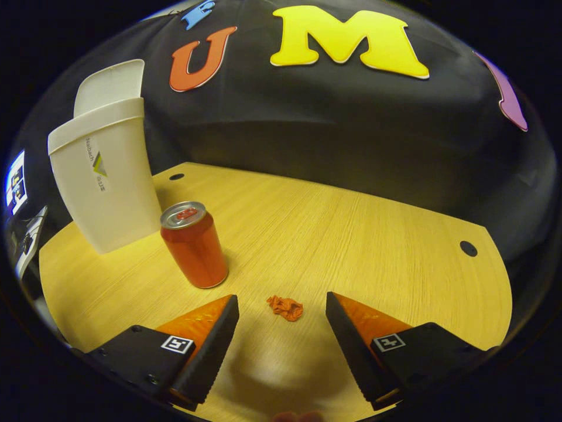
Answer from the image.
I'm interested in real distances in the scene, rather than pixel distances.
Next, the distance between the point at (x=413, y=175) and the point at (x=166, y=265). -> 0.522 m
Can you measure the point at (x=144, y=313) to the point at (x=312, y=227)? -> 0.315 m
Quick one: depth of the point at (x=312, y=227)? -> 0.329 m
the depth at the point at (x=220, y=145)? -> 0.526 m
